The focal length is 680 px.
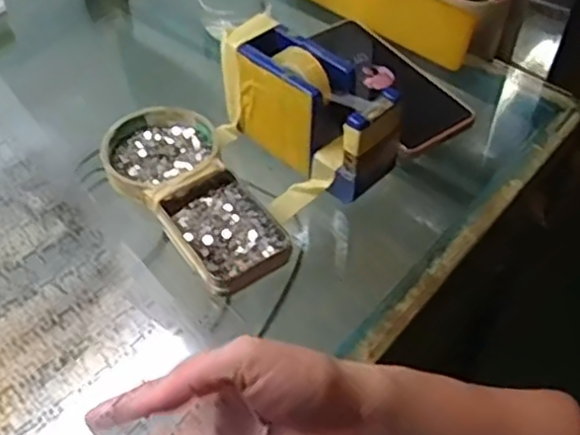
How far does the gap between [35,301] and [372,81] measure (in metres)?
0.318

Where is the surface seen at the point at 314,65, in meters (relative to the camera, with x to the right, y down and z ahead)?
(0.016, -0.103, 0.460)

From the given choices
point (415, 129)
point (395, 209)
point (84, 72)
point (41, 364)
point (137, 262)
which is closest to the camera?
point (41, 364)

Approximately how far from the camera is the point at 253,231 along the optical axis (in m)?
0.465

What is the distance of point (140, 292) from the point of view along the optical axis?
0.439 m

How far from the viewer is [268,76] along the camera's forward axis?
1.540 ft

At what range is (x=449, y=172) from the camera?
0.741 meters

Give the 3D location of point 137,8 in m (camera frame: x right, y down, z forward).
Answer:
(-0.218, -0.299, 0.975)

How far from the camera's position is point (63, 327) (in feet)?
1.401

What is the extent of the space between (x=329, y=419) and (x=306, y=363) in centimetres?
3.2

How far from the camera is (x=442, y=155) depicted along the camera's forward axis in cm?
74.2

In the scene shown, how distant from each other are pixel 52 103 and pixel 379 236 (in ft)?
1.604

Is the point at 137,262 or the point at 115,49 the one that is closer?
the point at 137,262

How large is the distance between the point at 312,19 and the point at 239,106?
0.236 m

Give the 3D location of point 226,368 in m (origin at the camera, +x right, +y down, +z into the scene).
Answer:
(-0.029, 0.069, 0.312)

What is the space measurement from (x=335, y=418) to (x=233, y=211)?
7.58 inches

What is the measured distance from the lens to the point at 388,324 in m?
0.435

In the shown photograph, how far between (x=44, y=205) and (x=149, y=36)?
22.11 inches

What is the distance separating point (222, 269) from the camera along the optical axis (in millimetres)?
445

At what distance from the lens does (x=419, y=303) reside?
0.445 meters

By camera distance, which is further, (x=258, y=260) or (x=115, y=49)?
(x=115, y=49)

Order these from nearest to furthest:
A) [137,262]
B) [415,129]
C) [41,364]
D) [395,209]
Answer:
[41,364]
[137,262]
[415,129]
[395,209]

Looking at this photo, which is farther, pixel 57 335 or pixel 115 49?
pixel 115 49
